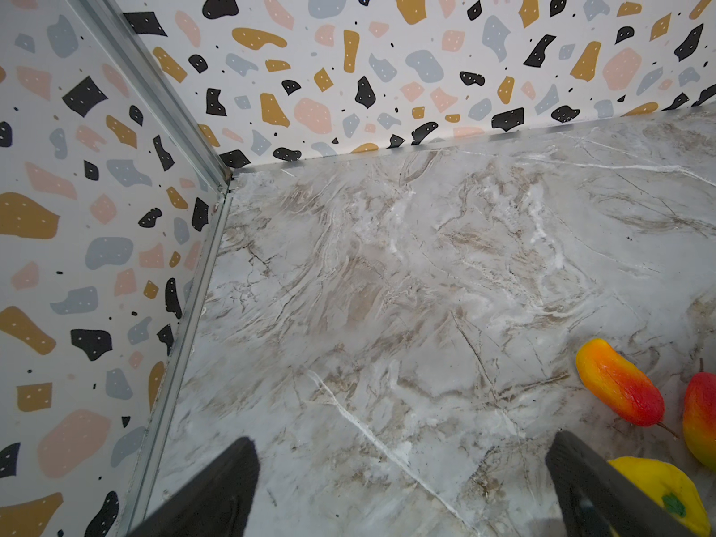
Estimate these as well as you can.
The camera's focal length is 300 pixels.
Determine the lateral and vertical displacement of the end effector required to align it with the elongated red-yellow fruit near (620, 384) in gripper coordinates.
Right 200 mm, then down 112 mm.
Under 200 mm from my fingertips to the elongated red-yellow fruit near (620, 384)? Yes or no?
No.
